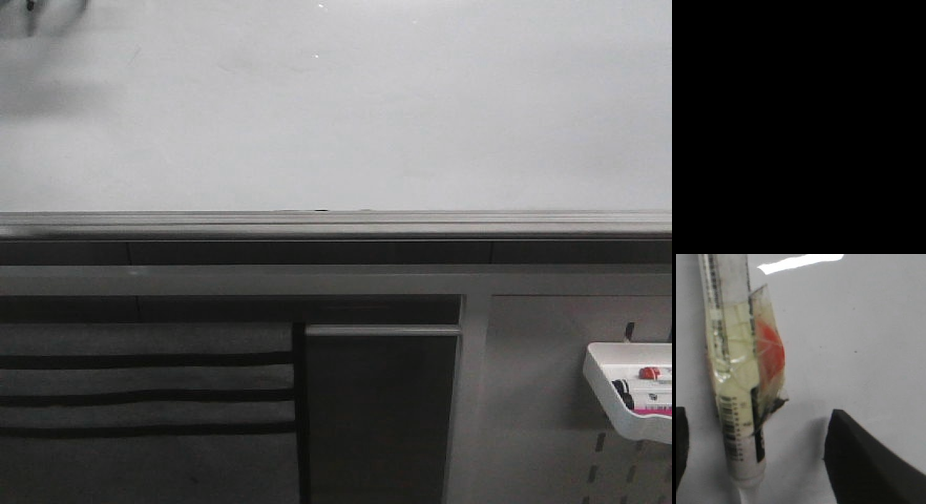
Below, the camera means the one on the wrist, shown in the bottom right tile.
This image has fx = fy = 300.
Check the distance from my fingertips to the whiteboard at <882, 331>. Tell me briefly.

64 millimeters.

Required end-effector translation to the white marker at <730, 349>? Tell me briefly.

Approximately 9 millimeters left, 36 millimeters up and 7 millimeters back.

